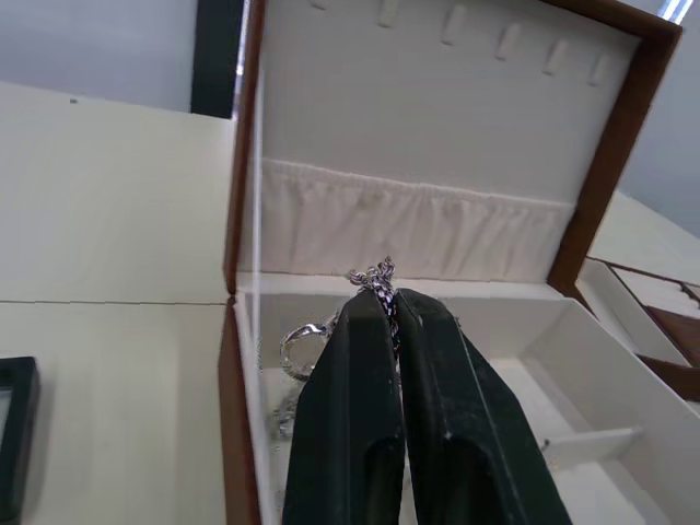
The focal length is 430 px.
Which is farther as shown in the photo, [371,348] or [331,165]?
[331,165]

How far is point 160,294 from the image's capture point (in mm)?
270

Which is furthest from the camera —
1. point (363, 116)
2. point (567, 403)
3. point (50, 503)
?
point (567, 403)

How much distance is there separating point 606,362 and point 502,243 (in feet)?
0.303

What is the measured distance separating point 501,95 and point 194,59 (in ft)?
1.982

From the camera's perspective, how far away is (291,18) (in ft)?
0.622

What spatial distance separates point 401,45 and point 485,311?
0.520 feet

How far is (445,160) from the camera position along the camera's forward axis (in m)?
0.245

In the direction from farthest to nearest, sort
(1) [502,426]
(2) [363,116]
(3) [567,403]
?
1. (3) [567,403]
2. (2) [363,116]
3. (1) [502,426]

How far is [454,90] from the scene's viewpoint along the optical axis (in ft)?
0.750

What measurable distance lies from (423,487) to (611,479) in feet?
0.730

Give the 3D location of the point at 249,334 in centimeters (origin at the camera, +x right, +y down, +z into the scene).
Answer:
(-4.2, 3.1, 18.2)

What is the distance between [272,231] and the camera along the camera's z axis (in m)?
0.225

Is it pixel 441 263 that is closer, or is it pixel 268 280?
pixel 268 280

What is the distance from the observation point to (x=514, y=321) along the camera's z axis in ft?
0.913

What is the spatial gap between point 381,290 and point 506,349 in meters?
0.224

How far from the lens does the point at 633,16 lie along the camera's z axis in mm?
229

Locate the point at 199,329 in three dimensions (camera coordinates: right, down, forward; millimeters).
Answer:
(-89, 42, 256)

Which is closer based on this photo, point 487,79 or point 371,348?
point 371,348

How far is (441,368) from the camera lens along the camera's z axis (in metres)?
0.068

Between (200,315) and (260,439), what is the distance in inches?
5.59

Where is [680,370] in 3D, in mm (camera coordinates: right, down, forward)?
(237, 80, 305)

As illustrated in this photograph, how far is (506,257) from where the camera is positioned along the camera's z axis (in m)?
0.285
